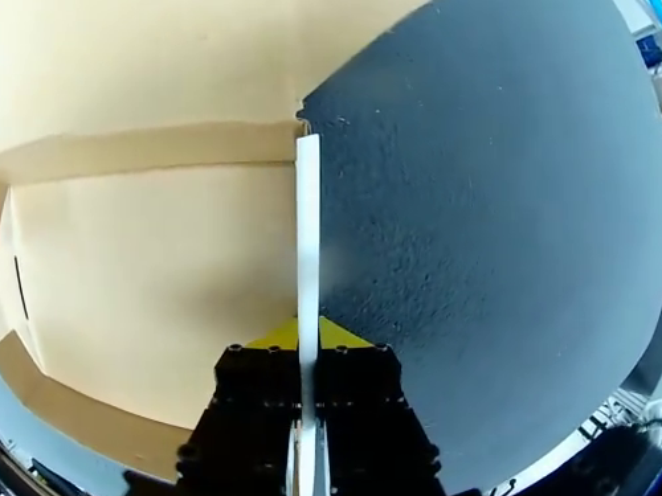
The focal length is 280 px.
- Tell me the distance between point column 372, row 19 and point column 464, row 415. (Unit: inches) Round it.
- ~8 inches
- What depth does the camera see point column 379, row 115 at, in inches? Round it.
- ~4 inches
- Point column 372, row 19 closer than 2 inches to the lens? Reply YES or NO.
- NO
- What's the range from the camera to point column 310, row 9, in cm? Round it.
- ~9 centimetres
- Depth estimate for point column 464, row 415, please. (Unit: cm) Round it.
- ~13 centimetres
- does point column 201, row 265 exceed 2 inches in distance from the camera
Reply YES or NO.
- YES
